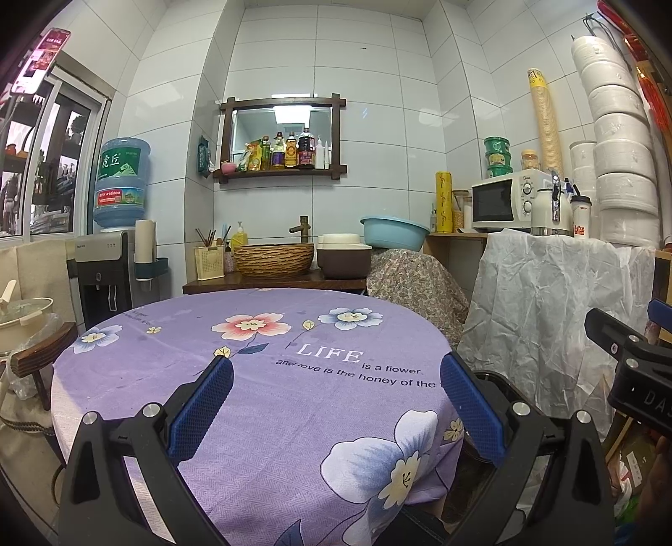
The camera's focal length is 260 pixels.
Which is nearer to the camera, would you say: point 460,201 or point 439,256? point 460,201
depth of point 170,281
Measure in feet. 3.3 ft
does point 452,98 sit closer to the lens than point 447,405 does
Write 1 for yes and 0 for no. 0
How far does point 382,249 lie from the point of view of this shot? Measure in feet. 4.0 ft
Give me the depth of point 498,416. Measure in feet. 0.2 ft
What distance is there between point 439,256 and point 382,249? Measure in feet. 1.8 ft
